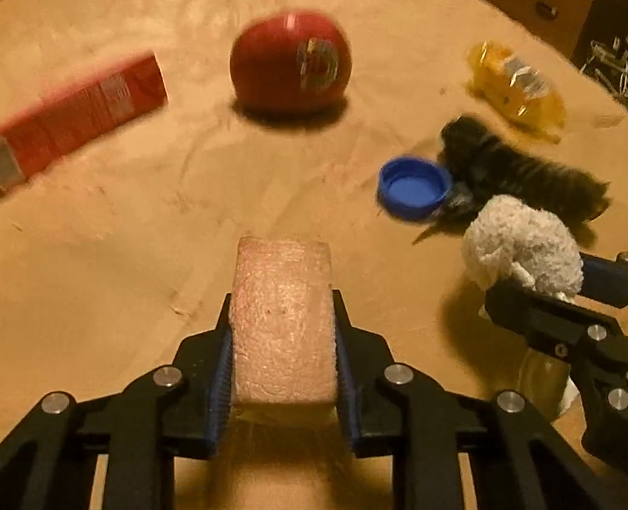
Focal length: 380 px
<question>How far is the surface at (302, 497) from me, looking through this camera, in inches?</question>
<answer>Approximately 4.3 inches.</answer>
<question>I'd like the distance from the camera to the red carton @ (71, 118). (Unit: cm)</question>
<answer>Approximately 17.2 centimeters.</answer>
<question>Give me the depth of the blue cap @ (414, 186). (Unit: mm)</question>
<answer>Approximately 195 millimeters.</answer>
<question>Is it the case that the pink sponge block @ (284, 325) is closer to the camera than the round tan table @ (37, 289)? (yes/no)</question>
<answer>Yes.</answer>
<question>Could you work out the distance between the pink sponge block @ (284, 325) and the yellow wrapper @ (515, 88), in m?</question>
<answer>Approximately 0.273 meters.</answer>
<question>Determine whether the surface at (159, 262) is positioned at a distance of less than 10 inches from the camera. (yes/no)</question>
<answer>Yes.</answer>
